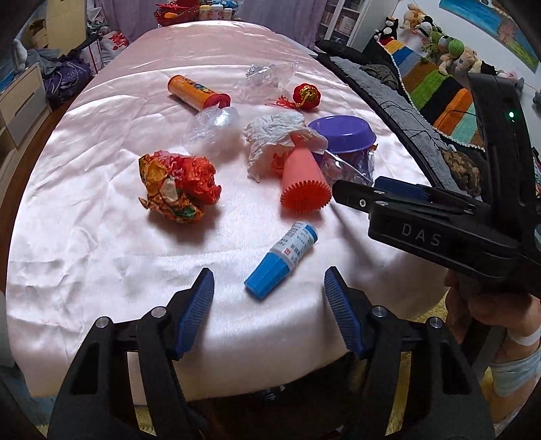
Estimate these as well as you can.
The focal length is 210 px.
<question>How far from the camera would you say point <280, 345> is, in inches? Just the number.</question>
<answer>4</answer>
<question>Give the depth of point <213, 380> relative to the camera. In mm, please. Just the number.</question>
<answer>92</answer>
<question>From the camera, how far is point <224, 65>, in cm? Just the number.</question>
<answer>28</answer>
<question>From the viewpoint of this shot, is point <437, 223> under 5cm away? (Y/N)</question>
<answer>N</answer>
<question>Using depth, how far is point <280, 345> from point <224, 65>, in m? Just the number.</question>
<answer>0.39</answer>
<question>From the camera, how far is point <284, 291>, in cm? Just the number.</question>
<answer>13</answer>
